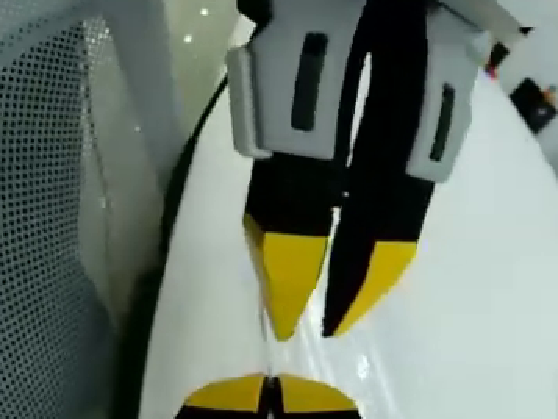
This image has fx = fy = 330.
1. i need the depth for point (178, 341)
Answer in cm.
18.4
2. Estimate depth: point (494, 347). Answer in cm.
29.9
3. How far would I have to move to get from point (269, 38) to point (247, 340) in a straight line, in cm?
18.1
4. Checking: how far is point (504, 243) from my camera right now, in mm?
425
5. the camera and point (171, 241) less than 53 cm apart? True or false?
True.
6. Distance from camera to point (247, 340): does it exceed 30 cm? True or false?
False.
